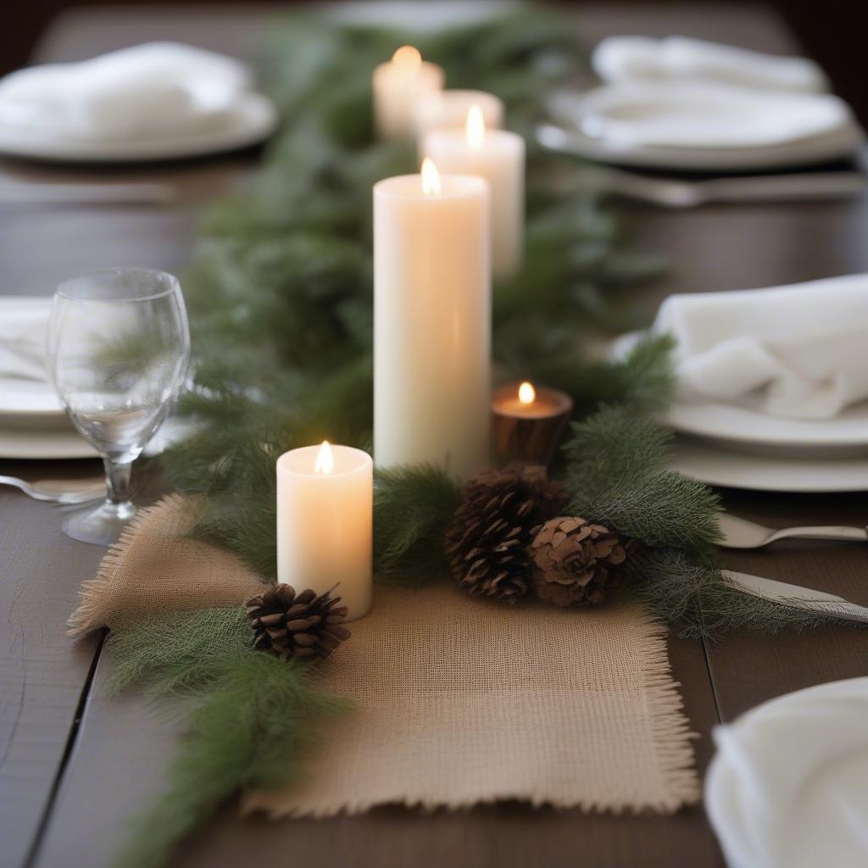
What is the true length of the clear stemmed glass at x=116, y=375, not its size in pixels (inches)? It's about 6.2 in long.
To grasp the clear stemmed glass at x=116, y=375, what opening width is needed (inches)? Looks like 3.0 in.
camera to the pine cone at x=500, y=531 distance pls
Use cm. Its depth is about 106.1 cm.
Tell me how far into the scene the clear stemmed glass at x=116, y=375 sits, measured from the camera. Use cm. Close to 109.2 cm.
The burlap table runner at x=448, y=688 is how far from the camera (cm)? I'd estimate 98.8 cm.
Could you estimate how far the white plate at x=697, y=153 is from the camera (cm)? Somewhere near 191.0 cm.
